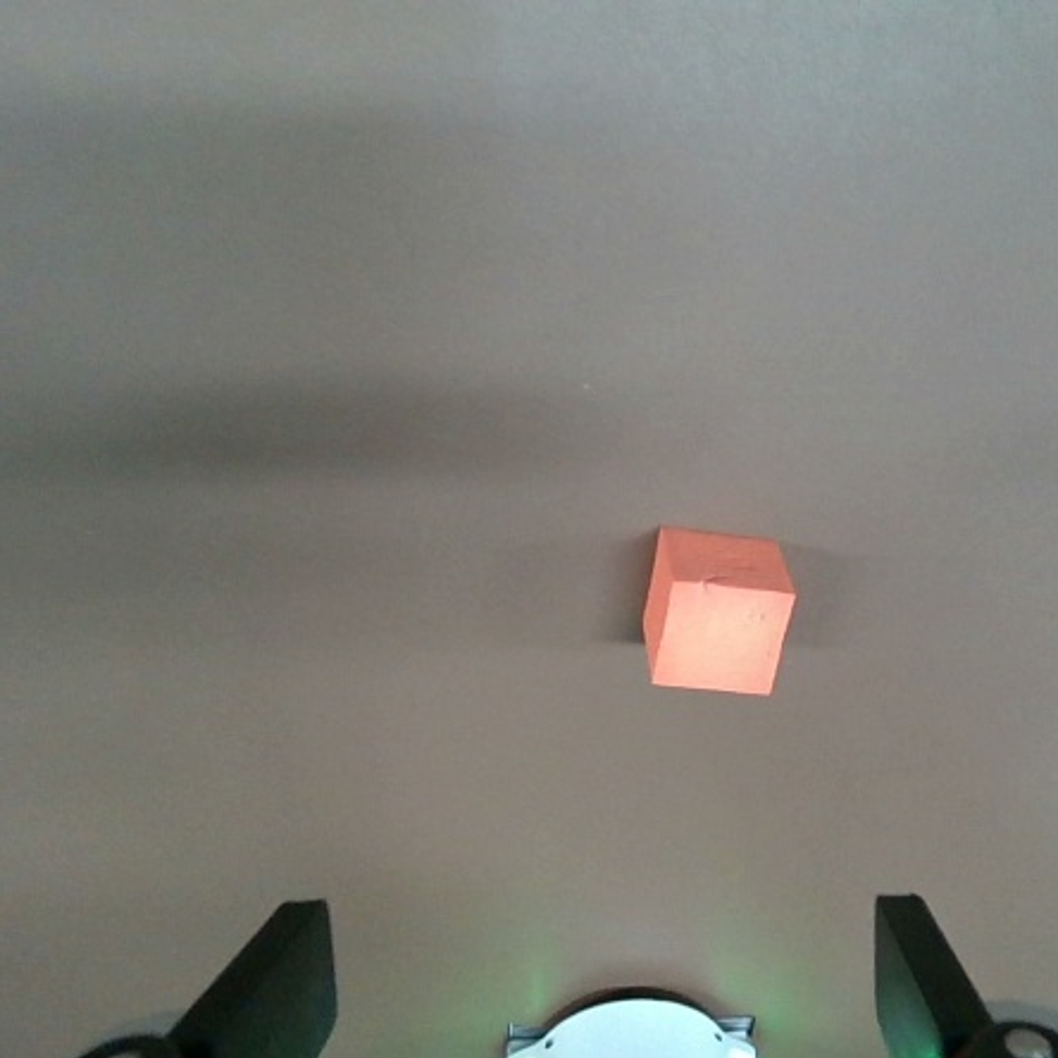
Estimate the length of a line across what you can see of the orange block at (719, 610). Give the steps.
Real span ≈ 8.2 cm
Edges: (709, 690), (729, 534)
Span in the image = √((729 − 709)² + (690 − 534)²) = 157 px
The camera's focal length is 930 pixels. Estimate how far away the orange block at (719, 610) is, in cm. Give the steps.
Distance = focal length × real span / span in the image = 930 × 8.2 / 157 = 48.6 cm
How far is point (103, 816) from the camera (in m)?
0.550
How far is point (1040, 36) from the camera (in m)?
0.385
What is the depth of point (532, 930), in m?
0.629
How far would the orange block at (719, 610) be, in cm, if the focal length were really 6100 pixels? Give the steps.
Distance = focal length × real span / span in the image = 6100 × 8.2 / 157 = 318.6 cm
